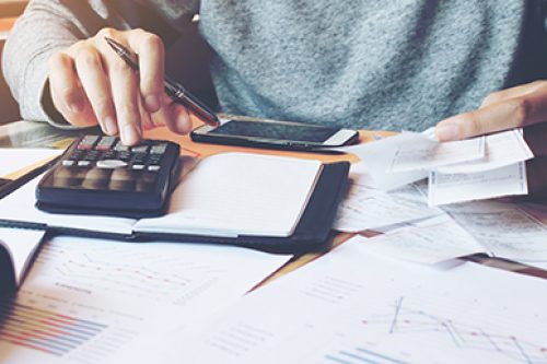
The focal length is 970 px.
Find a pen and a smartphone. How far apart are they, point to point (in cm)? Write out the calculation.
Pen: pixel (171, 87), depth ≈ 81.5 cm
Smartphone: pixel (274, 134), depth ≈ 86.9 cm
Difference across the image ≈ 9.4 cm
Depth difference = 86.9 - 81.5 = 5.4 cm
Straight-line distance = √(difference across the image² + depth difference²) = √(9.4² + 5.4²) = 10.8 cm
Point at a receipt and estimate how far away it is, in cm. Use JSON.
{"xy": [427, 242], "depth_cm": 64.8}
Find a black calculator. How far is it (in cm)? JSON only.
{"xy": [111, 178], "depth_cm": 67.9}
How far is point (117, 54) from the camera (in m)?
0.82
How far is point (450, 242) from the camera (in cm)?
64.8
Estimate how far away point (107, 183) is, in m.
0.67
